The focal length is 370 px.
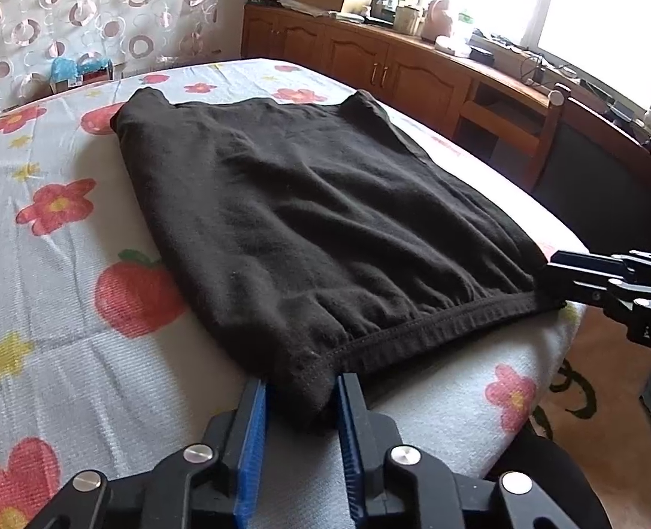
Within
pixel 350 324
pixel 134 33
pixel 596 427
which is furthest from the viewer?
pixel 134 33

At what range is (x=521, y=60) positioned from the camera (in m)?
1.225

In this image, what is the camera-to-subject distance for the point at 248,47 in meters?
1.940

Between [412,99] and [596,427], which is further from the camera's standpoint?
[412,99]

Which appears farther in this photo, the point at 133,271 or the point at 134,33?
the point at 134,33

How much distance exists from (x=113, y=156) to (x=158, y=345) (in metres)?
0.171

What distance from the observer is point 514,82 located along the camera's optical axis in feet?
3.763

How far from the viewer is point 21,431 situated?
92mm

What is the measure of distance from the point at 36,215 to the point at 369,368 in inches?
8.22

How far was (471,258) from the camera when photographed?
19.6 centimetres

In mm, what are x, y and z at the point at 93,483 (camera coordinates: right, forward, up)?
(-48, 56, -45)

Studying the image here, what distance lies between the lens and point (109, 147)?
0.786ft

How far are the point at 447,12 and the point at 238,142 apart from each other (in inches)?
62.75

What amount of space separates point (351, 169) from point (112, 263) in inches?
5.91

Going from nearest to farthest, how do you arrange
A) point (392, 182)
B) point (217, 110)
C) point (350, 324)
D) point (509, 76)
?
point (350, 324) < point (392, 182) < point (217, 110) < point (509, 76)

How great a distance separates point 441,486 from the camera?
0.064 m

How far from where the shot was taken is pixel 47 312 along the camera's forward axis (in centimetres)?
13.2

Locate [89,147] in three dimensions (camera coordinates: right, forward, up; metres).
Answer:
(-0.181, 0.237, 0.096)

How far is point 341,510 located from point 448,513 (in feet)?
0.196

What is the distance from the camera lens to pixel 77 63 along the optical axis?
139.9 cm

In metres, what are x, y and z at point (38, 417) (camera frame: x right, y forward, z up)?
(-0.107, 0.099, -0.055)

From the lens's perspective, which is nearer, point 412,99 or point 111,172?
point 111,172

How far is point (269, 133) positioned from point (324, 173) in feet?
0.230
